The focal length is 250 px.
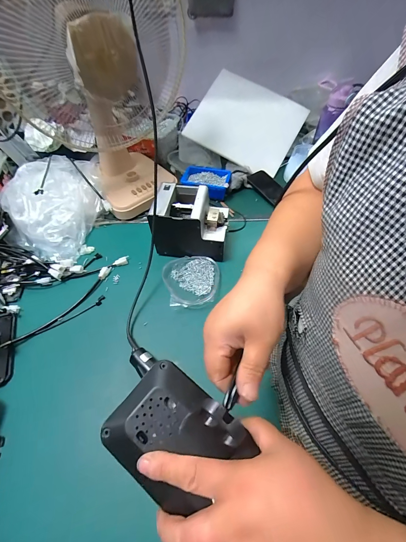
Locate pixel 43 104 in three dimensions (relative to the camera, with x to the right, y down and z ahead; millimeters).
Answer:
(-593, -619, 930)

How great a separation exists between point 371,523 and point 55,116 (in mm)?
1341

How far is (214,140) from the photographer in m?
1.021

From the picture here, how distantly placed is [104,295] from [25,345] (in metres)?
0.194

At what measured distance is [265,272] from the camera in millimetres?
257

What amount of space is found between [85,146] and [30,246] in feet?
1.052

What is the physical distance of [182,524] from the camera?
18.4cm

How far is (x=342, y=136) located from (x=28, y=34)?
3.203 feet

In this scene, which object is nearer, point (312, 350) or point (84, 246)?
point (312, 350)

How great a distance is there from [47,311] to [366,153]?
67.8 centimetres

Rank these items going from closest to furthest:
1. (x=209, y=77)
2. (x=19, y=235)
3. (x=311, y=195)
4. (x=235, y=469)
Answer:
(x=235, y=469) → (x=311, y=195) → (x=19, y=235) → (x=209, y=77)

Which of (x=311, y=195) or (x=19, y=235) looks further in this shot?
(x=19, y=235)

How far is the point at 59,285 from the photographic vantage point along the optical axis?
0.645 m

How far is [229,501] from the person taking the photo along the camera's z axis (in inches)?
7.20

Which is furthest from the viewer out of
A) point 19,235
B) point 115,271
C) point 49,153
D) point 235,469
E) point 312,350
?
point 49,153

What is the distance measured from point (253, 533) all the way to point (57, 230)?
747mm

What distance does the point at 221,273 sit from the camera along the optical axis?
0.643 m

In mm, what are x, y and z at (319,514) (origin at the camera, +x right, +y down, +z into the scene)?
(79, 166, 170)

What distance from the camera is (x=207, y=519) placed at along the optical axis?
182mm

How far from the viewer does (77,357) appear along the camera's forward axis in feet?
1.840

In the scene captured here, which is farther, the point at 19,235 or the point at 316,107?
the point at 316,107

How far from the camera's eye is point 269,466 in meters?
0.196

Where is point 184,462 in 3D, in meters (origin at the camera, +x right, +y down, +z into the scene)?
(-0.015, 0.153, 0.200)
